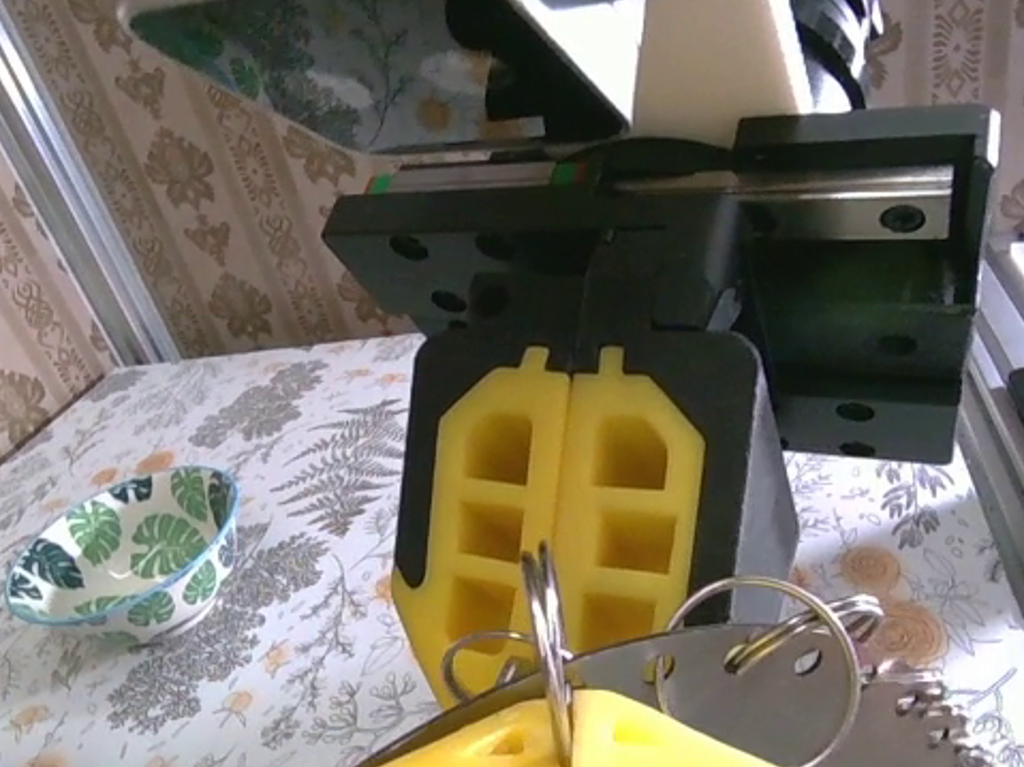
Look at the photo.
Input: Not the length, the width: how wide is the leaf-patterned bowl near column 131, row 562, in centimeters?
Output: About 11.5 centimeters across.
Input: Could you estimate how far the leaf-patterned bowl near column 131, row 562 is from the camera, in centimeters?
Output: Depth: 48.2 centimeters.
